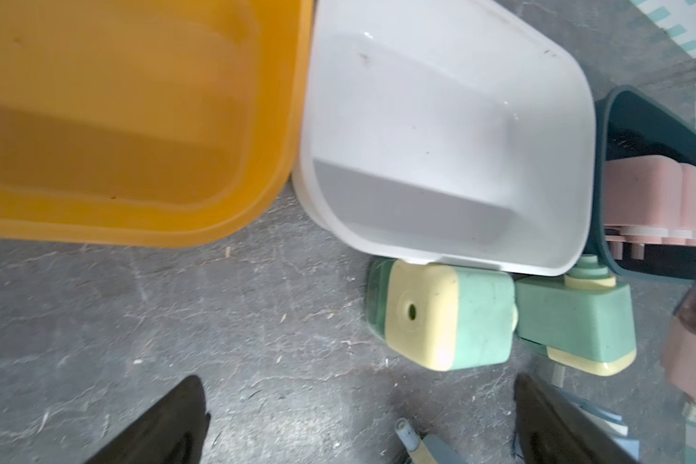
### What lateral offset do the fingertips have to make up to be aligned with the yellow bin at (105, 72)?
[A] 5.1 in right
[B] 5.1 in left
B

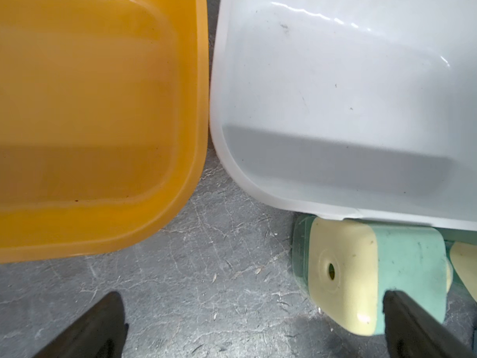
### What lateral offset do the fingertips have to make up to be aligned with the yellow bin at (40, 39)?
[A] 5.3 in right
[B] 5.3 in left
B

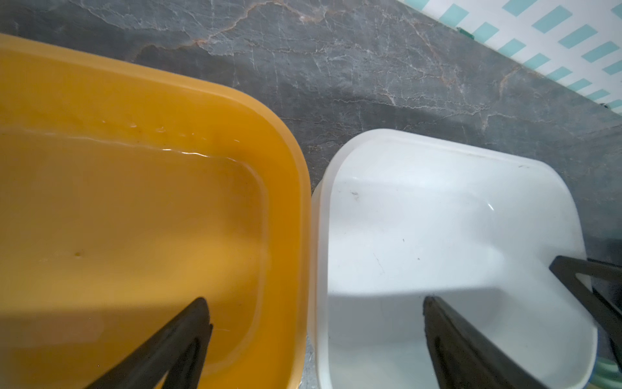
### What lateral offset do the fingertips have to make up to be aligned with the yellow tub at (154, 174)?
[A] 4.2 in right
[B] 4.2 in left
B

